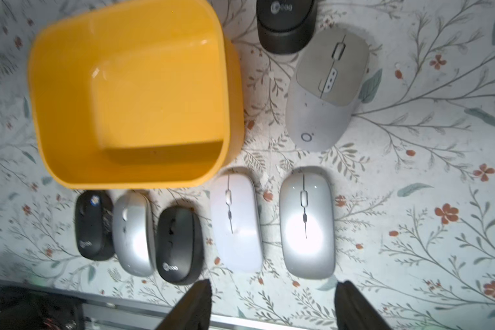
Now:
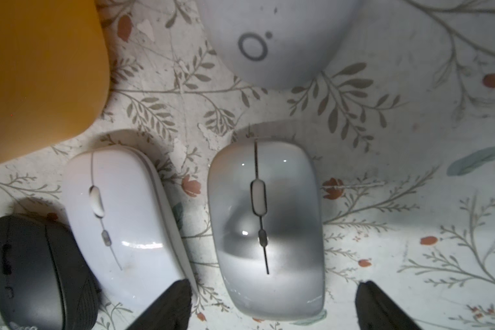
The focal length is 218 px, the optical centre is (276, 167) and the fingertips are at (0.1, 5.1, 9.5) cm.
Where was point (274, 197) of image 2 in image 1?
[311, 202]
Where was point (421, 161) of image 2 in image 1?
[383, 188]
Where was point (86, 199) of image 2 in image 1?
[223, 196]
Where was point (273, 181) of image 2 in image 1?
[311, 192]
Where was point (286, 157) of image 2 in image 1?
[317, 181]
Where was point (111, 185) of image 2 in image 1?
[235, 191]
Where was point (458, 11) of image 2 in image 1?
[390, 125]
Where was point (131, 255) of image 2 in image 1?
[239, 226]
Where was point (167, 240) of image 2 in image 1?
[256, 222]
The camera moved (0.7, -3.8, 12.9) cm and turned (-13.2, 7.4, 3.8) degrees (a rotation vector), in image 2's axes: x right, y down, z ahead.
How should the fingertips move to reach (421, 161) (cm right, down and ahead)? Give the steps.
In image 1: (383, 188)
Lens distortion: small
Corrected for the turn = (383, 188) rotated by (13.2, -7.4, -3.8) degrees = (350, 132)
Disparity in x = 350 - 421 = -71 px
Pixels from centre = 350 - 276 = 74 px
Depth = (focal length · move right - pixels from centre · move ahead) / disparity = (218 · 0.7 - 74 · 12.9) / (-71) = (152.6 - 954.6) / (-71) = -802 / (-71) = 11.3 cm
Right of the camera = (x - centre x) · depth / focal length = (421 - 276) · 11.3 / 218 = 7.5 cm
Down from the camera = (y - centre y) · depth / focal length = (161 - 167) · 11.3 / 218 = -0.3 cm
Offset = (right, down, depth) - fingertips = (7.5, -0.3, 11.3) - (0.1, 5.1, 9.5) = (7.4, -5.4, 1.8) cm
Would closing now pinch that exact spot? no
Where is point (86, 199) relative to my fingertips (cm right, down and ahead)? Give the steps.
In image 1: (223, 196)
Lens distortion: small
Corrected for the turn = (223, 196) rotated by (13.2, -7.4, -3.8) degrees = (193, 150)
Disparity in x = 193 - 86 = 107 px
Pixels from centre = 193 - 276 = -83 px
Depth = (focal length · move right - pixels from centre · move ahead) / disparity = (218 · 0.7 - (-83) · 12.9) / 107 = (152.6 - (-1070.7)) / 107 = 1223.3 / 107 = 11.4 cm
Right of the camera = (x - centre x) · depth / focal length = (86 - 276) · 11.4 / 218 = -9.9 cm
Down from the camera = (y - centre y) · depth / focal length = (199 - 167) · 11.4 / 218 = 1.7 cm
Offset = (right, down, depth) - fingertips = (-9.9, 1.7, 11.4) - (0.1, 5.1, 9.5) = (-10.0, -3.4, 1.9) cm
Would closing now pinch that exact spot? no
